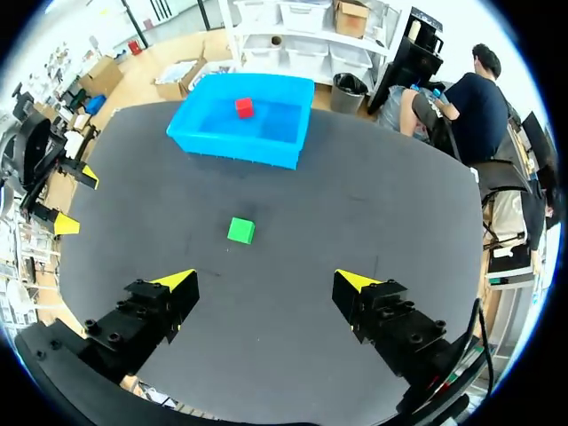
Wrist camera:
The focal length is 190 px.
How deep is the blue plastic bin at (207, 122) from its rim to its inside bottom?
approx. 0.069 m
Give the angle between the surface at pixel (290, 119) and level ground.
approx. 1°
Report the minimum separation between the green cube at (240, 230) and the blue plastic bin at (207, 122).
approx. 0.094 m
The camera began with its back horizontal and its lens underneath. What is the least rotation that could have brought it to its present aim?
approx. 14°
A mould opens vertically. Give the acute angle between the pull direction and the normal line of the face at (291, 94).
approx. 86°
